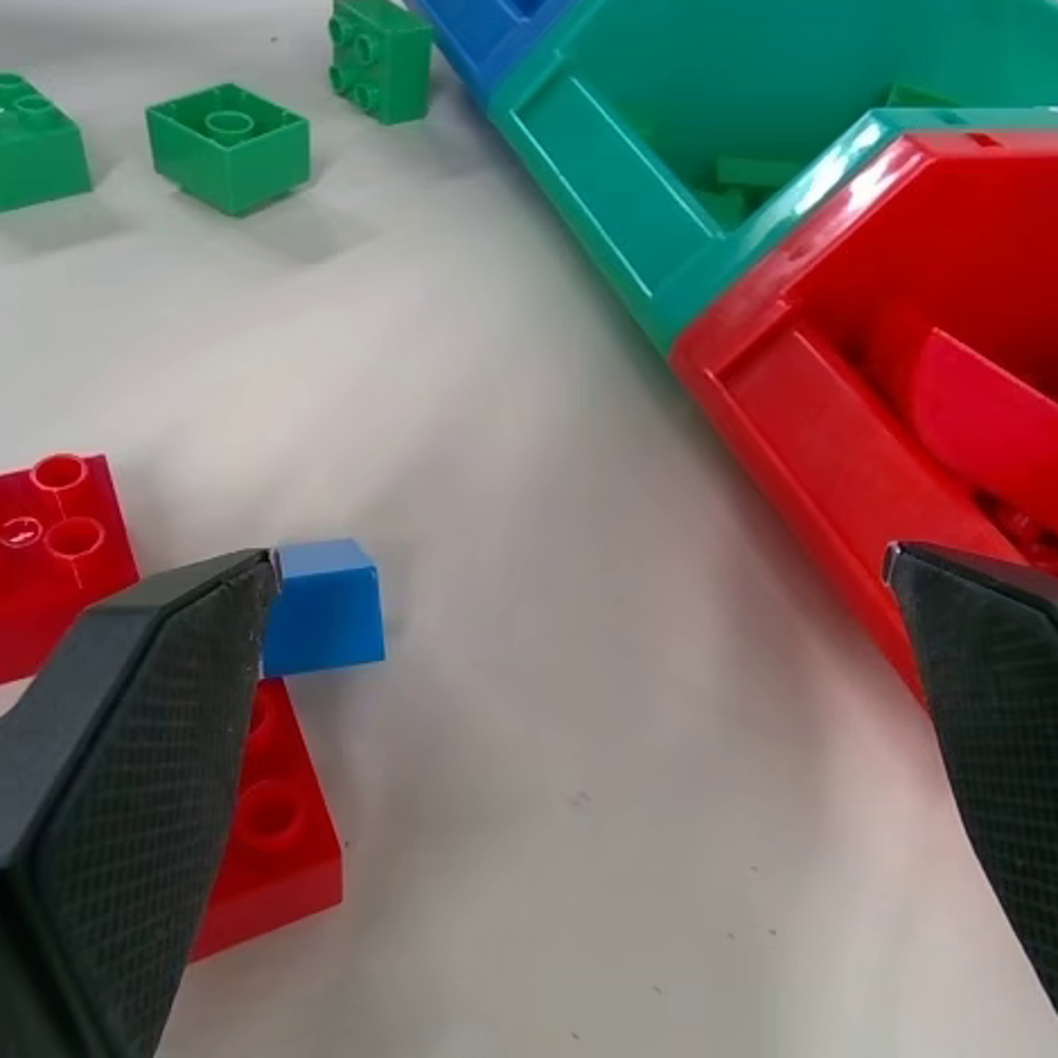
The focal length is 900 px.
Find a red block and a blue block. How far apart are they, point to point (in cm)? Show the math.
Red block: pixel (19, 558), depth: about 14.4 cm
Blue block: pixel (323, 603), depth: about 14.3 cm
Gap across the image: about 5.1 cm
Depth gap = 14.4 - 14.3 = 0.1 cm
Distance = sqrt(gap across the image^2 + depth gap^2) = sqrt(5.1^2 + 0.1^2) = 5.1 cm
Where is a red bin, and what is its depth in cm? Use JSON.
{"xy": [831, 404], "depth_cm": 18.0}
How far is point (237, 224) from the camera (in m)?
0.261
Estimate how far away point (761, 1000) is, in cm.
13.6
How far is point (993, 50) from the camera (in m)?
0.287
